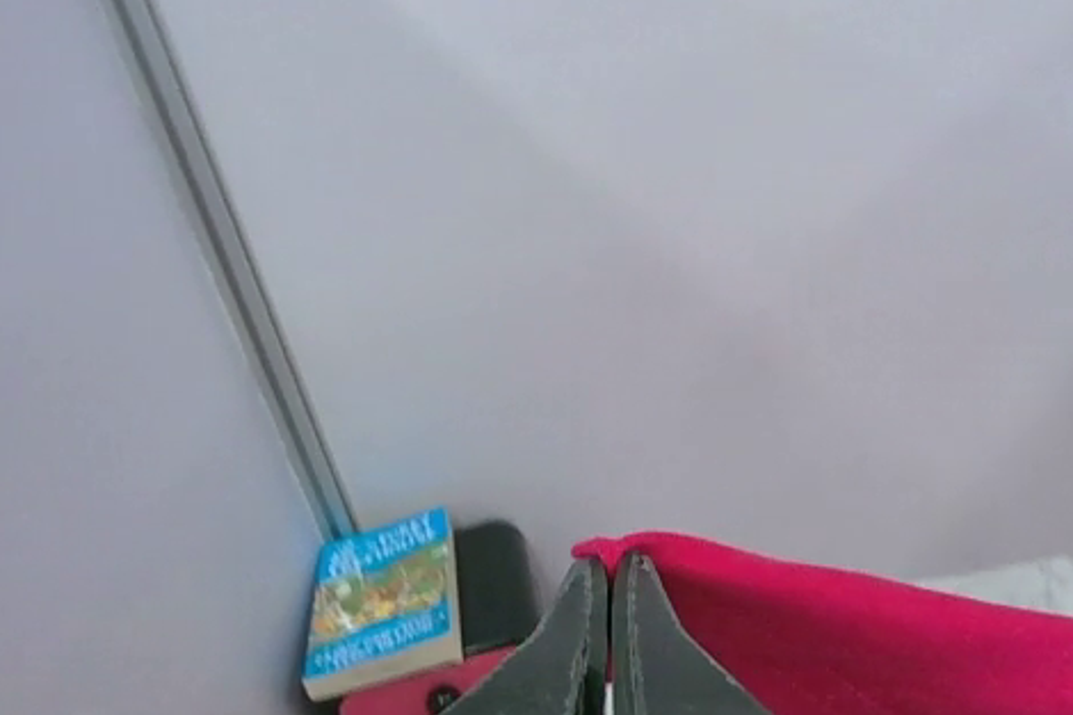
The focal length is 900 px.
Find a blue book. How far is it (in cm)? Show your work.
Position in the image: (386, 592)
Opposite edges: (312, 623), (455, 583)
Size in pixels = √((455 - 312)² + (623 - 583)²) = 148 px
Real size ≈ 13.1 cm
Distance from the camera = focal length · real size / size in pixels = 900 · 13.1 / 148 = 79.7 cm
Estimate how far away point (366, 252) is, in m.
0.783
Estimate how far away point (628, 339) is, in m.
0.839
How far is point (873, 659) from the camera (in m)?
0.160
